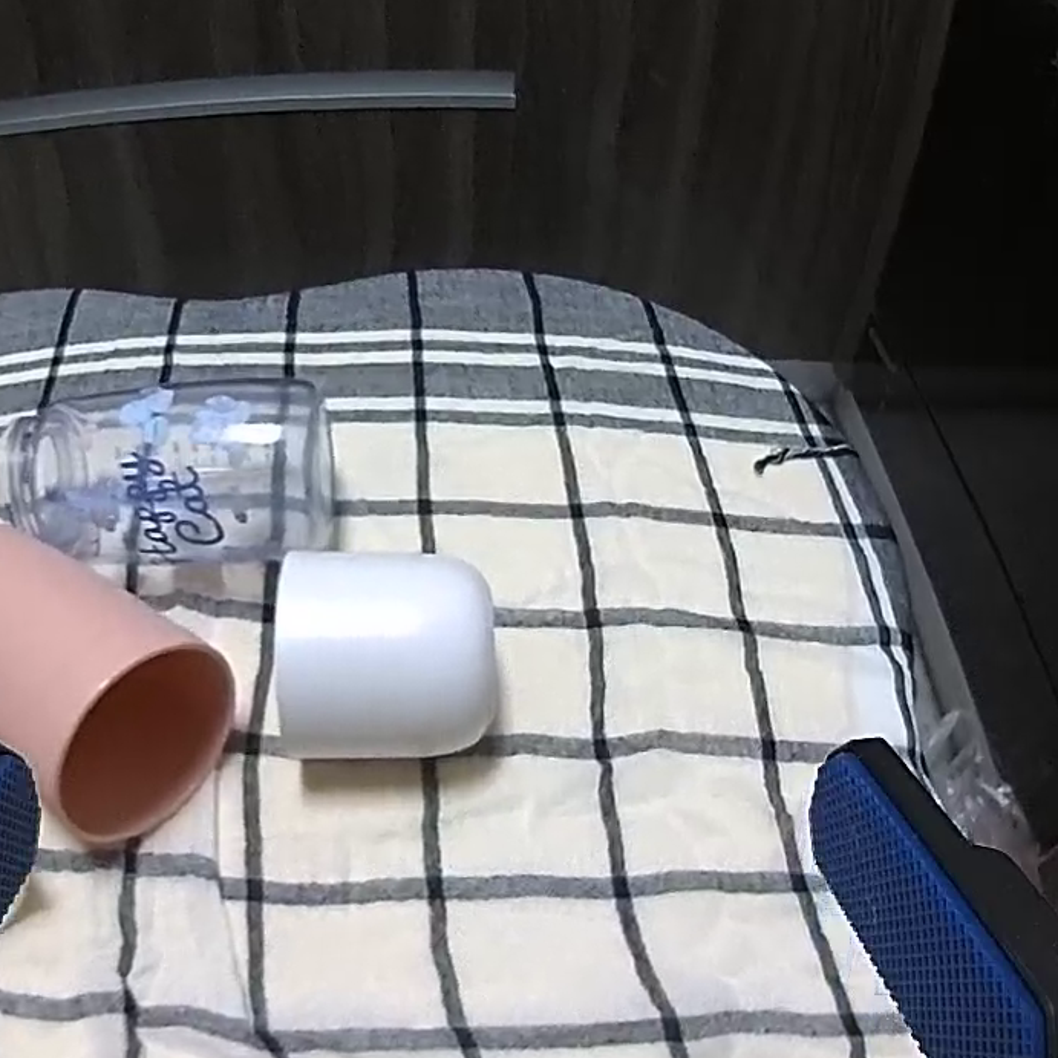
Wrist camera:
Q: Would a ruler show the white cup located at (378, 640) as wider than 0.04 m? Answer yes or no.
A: Yes.
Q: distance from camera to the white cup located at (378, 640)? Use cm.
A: 27.5 cm.
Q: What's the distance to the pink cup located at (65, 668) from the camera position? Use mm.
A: 256 mm.
